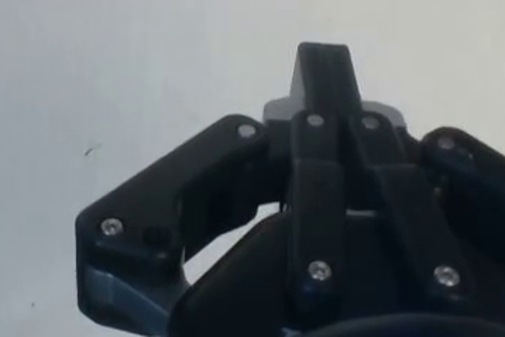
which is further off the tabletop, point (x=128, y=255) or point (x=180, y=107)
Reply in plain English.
The one that's higher is point (x=128, y=255).
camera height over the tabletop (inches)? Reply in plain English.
The lens's height over the tabletop is 20.6 inches.
